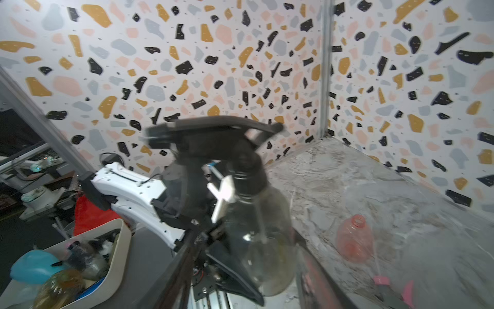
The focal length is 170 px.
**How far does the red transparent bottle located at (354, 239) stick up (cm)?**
As it sits, the red transparent bottle located at (354, 239) is 12.9 centimeters tall.

